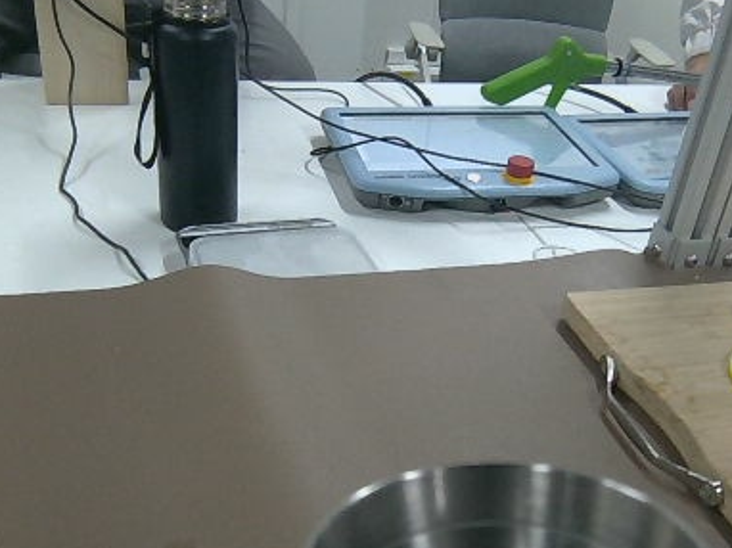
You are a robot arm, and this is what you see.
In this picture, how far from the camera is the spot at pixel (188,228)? 797 millimetres
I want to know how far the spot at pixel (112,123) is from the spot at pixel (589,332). 700 millimetres
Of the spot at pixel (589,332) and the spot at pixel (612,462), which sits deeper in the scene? the spot at pixel (589,332)
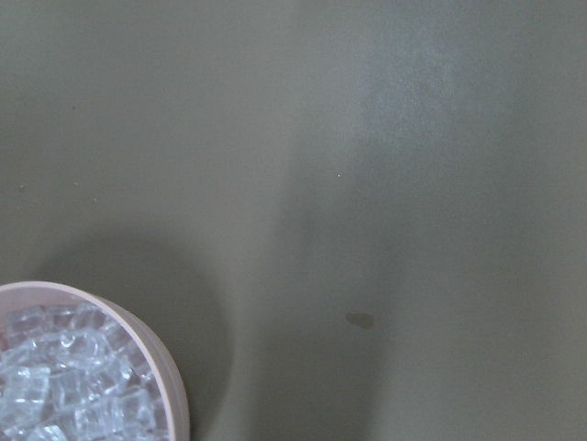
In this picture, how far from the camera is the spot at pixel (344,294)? 336 millimetres
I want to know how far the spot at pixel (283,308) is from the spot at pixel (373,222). 100 millimetres
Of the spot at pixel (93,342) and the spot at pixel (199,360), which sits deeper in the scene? the spot at pixel (199,360)
